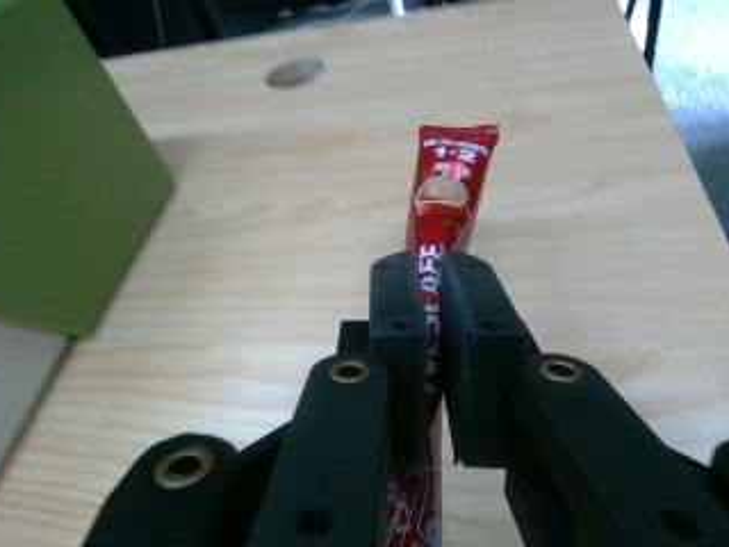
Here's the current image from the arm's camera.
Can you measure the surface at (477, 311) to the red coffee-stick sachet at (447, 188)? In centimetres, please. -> Around 5.8 cm.
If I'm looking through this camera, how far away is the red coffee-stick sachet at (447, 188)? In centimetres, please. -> I'd say 13.1 cm.
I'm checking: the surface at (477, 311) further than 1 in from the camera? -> yep
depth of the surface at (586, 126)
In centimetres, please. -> Estimated at 27.5 cm.
